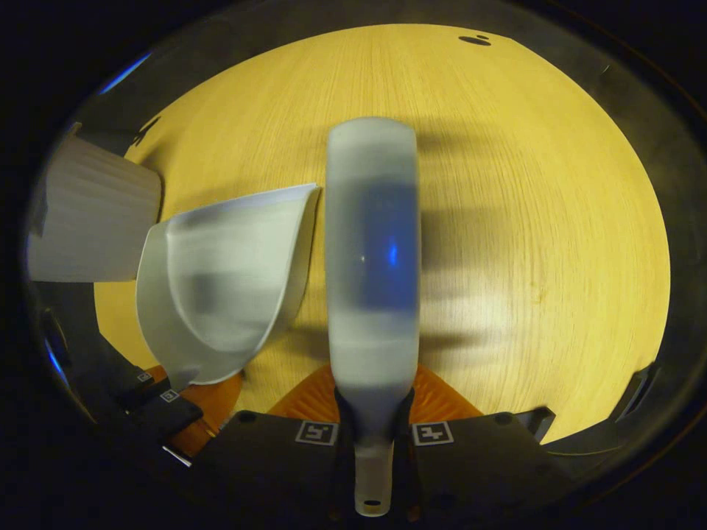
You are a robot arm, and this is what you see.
Q1. Estimate the distance that separates point x=498, y=304 and the white-backed broom at x=372, y=258.
1. 11.5 in
2. 5.3 in
A1. 2

Q2. Can you tell how far the white-backed broom at x=372, y=258 is from the camera?
1. 1.9 in
2. 3.2 in
A2. 2

Q3. farther from camera: point x=480, y=365 than point x=339, y=226?
1. Yes
2. No
A3. 1

Q4. What's the z-distance of point x=409, y=143 from the camera?
1. 18.5 in
2. 3.3 in
3. 5.8 in
4. 10.4 in
A4. 2

